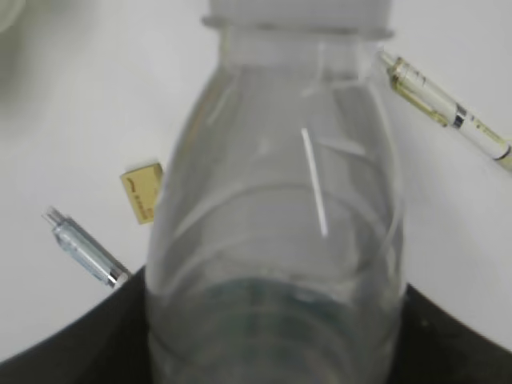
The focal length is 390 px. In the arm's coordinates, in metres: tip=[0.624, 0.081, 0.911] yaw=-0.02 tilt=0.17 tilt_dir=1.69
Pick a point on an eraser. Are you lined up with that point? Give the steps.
Eraser: pixel (142, 193)
Going straight down, the gripper lands at: (266, 190)
Error right in the image ≈ -0.075 m
Error up in the image ≈ 0.001 m
Image right, in the arm's axes = (cos(yaw), sin(yaw)) = (cos(-0.02), sin(-0.02)) = (1.000, -0.020)
Image up, in the arm's axes = (-sin(yaw), cos(yaw)) = (0.020, 1.000)
Move = error right × image right + error up × image up = -0.075 × (1.000, -0.020) + 0.001 × (0.020, 1.000) = (-0.075, 0.003) m
Goal = tip + move = (0.624, 0.081) + (-0.075, 0.003) = (0.549, 0.084) m
Distance to move = √((-0.075)² + 0.003²) = 0.075 m
Lined up (within 0.02 m)? 0.075 ≥ 0.02, so no
